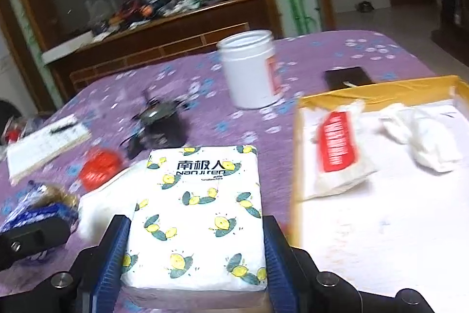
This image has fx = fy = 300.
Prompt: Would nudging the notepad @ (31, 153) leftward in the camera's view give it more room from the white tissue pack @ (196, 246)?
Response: yes

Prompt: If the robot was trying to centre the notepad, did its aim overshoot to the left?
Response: no

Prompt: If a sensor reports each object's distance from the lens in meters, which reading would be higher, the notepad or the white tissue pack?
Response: the notepad

